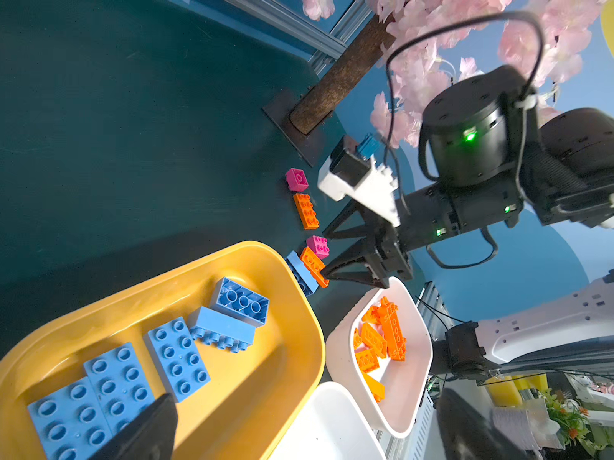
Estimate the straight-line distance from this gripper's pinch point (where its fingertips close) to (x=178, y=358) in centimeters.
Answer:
18.3

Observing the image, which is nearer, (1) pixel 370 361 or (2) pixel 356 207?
(2) pixel 356 207

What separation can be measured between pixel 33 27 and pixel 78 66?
42mm

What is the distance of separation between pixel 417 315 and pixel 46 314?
53.0 centimetres

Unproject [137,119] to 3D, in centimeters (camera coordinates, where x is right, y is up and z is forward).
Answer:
(-20.1, 12.1, 31.9)

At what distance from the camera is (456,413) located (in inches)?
3.00

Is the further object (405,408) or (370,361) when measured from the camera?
(370,361)

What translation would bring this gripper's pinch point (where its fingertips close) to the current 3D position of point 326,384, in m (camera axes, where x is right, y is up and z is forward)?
(0.023, -0.102, 0.186)

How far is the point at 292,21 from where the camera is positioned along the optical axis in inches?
23.16

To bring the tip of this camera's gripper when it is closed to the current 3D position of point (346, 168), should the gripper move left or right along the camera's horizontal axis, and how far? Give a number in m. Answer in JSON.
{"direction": "right", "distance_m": 0.034}

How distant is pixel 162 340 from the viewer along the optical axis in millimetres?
219

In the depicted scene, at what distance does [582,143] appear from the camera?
0.695ft

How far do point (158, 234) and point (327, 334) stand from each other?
269 millimetres

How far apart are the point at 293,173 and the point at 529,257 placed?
661 millimetres

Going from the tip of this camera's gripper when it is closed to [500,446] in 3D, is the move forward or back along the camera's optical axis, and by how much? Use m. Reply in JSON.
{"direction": "back", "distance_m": 0.028}

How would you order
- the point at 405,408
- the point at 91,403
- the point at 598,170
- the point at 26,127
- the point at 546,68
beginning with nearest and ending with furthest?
the point at 91,403
the point at 598,170
the point at 26,127
the point at 546,68
the point at 405,408

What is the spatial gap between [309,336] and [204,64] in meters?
0.43

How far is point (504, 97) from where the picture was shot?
0.19 m

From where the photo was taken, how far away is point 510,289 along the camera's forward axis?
28.08 inches

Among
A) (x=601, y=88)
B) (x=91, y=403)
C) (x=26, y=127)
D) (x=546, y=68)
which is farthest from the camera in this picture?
(x=601, y=88)

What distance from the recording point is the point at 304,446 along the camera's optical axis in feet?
0.95

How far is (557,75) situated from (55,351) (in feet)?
1.67

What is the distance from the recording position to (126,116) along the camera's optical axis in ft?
1.02

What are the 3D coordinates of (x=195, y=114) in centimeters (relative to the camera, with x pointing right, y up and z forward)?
(-16.1, 15.2, 38.7)

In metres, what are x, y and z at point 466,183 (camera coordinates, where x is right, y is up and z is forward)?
(0.135, 0.036, 0.223)

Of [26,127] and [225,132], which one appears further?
[225,132]

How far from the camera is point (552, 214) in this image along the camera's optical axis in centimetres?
21.6
